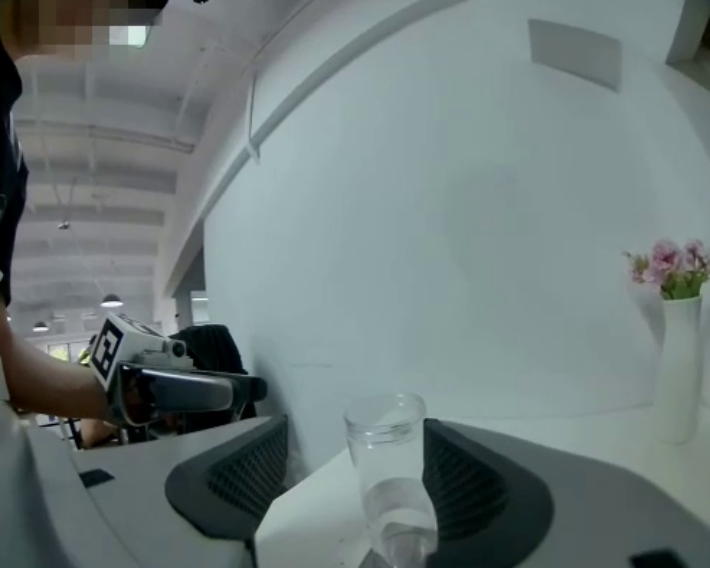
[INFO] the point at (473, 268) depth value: 18 in
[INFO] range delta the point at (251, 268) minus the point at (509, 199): 27 in
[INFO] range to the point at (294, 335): 34 in
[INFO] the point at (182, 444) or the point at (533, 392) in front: the point at (182, 444)
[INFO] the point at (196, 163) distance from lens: 78 in
